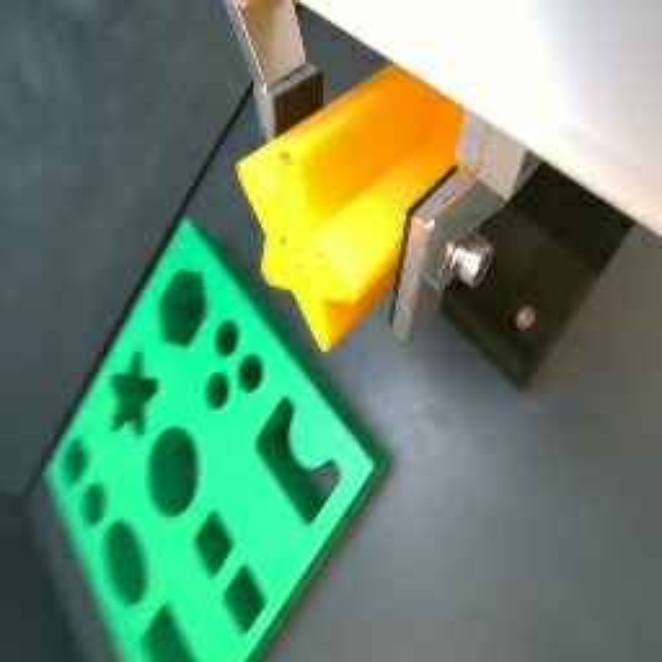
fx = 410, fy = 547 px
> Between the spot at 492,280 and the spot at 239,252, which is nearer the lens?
the spot at 492,280
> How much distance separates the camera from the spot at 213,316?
~33.0 centimeters
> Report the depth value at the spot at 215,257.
~33.9 centimeters
